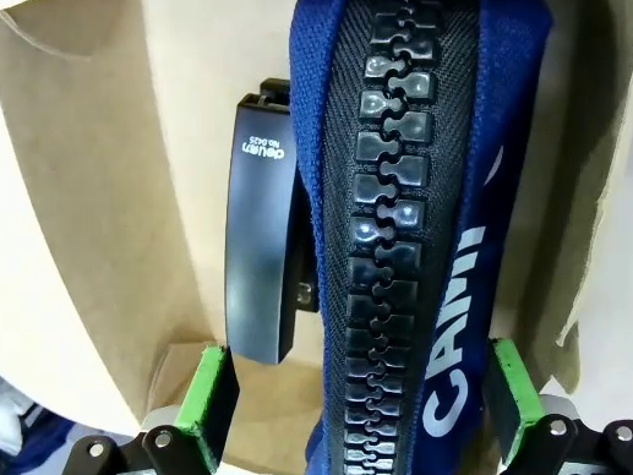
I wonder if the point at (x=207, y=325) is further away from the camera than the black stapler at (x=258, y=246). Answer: Yes
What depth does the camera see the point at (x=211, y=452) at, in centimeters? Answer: The depth is 10.7 centimeters.
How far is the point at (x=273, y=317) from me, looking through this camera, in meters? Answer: It's 0.184 meters away.
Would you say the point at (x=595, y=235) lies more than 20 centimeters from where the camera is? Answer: No
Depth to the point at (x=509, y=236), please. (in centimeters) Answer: 17.5 centimeters or so.
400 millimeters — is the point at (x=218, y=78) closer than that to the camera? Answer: Yes
